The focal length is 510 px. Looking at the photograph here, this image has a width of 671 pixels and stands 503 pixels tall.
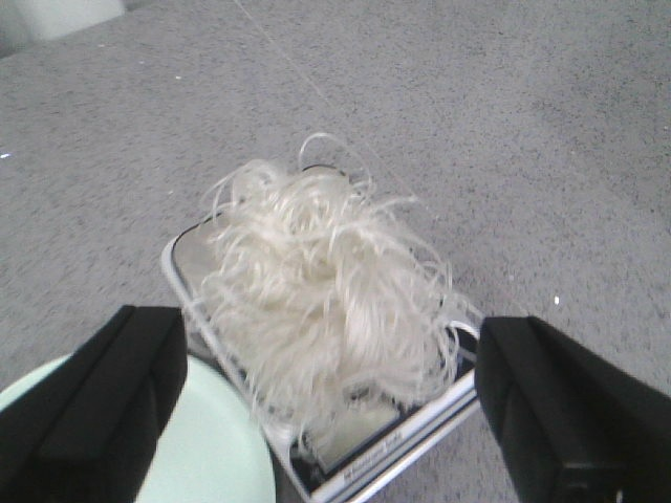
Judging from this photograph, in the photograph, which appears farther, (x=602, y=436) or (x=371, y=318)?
(x=371, y=318)

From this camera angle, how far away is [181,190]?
399mm

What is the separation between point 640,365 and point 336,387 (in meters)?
0.229

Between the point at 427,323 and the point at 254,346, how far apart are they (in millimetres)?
100

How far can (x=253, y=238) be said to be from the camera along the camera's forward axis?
0.958 feet

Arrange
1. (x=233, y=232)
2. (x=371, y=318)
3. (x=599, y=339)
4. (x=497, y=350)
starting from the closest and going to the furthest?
(x=497, y=350) → (x=371, y=318) → (x=233, y=232) → (x=599, y=339)

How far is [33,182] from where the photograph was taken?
0.392m

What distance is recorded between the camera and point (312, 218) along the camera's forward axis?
0.283m

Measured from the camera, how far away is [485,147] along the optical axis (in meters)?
0.446

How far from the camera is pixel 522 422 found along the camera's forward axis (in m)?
0.083

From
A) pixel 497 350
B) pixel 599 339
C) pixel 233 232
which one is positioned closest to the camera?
pixel 497 350

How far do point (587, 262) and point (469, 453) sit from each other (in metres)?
0.175

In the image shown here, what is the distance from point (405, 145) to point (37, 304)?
11.84 inches

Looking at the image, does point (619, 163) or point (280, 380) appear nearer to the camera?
point (280, 380)

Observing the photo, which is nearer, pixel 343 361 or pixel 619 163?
pixel 343 361

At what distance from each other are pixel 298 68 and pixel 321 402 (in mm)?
316

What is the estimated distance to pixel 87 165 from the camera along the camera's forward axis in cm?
40.4

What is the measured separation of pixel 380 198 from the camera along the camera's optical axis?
0.411m

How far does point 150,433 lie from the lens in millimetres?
87

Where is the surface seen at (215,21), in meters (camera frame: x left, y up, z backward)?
(0.117, 0.199, -0.499)

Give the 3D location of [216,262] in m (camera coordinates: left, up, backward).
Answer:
(0.077, -0.022, -0.329)

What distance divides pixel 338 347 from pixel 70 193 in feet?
0.836

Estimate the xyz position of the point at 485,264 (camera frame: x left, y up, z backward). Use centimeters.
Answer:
(-11.2, -2.7, -38.8)
